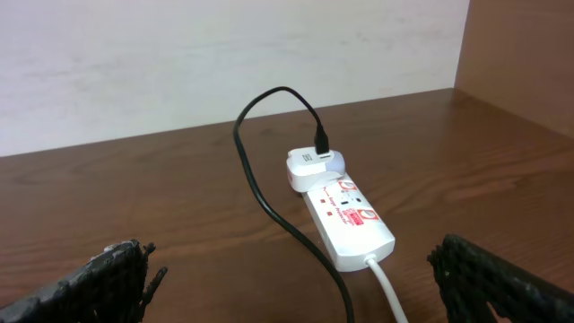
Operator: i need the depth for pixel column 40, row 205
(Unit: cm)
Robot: 41.4 cm
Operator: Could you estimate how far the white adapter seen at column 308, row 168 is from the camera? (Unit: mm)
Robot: 341 mm
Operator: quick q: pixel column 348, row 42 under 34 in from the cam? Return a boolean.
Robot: true
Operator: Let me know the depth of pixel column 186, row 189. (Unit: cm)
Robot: 41.8 cm
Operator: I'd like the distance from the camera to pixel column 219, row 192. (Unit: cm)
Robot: 40.5 cm
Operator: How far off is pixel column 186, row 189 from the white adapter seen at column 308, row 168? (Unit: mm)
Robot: 189 mm
